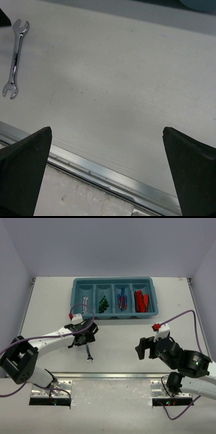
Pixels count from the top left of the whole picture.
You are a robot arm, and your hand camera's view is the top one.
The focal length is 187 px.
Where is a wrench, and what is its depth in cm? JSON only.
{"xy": [15, 57], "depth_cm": 40.2}
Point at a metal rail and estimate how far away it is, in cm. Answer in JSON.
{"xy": [97, 169], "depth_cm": 33.7}
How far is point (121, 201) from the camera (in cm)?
31.5
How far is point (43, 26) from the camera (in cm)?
40.7
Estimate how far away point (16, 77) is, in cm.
39.8
